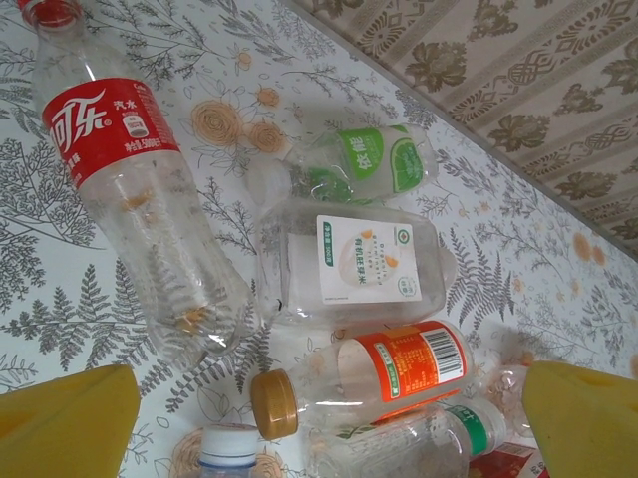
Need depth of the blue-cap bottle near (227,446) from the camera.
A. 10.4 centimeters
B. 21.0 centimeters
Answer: B
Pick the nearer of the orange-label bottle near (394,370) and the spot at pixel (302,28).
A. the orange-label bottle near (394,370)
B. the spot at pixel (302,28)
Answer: A
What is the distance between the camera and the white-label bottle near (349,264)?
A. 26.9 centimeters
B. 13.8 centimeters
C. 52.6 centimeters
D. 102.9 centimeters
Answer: A
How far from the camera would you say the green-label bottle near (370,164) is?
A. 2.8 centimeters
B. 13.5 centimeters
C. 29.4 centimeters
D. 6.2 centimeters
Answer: C
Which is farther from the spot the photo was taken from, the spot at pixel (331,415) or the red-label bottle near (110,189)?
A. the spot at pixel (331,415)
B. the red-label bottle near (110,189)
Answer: A
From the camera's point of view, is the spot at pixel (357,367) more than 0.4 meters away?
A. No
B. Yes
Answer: A
